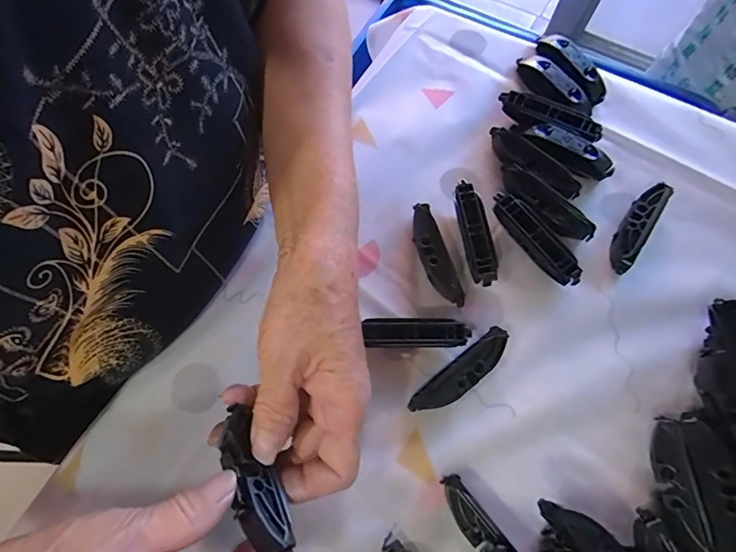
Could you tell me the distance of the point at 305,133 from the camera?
0.26 metres

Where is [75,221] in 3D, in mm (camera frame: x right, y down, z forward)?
(-148, -27, 218)

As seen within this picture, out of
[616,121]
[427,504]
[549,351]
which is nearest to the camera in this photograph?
[427,504]

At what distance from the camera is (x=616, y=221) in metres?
0.36

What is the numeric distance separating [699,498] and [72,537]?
321 millimetres

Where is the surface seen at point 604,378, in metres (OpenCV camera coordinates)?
(0.157, 0.068, 0.314)

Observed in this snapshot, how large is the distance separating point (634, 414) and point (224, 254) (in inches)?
11.91

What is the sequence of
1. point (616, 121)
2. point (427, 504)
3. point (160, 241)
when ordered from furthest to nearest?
point (616, 121) → point (427, 504) → point (160, 241)

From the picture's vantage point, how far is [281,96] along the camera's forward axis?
11.08 inches

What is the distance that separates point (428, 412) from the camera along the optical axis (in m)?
0.30

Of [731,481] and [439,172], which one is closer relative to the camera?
[731,481]

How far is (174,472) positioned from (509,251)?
0.925 ft

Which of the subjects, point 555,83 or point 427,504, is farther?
point 555,83

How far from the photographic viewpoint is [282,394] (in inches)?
8.66

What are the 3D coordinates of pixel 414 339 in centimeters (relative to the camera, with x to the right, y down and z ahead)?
(3.1, 4.3, 31.0)

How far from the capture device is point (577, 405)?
308 millimetres

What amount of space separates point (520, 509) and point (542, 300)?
5.49 inches

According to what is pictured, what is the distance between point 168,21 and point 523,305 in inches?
10.99

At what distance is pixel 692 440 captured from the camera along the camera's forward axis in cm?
28.1

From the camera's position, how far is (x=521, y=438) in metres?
0.30

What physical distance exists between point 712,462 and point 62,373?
39.3 centimetres

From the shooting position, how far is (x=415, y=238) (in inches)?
13.31
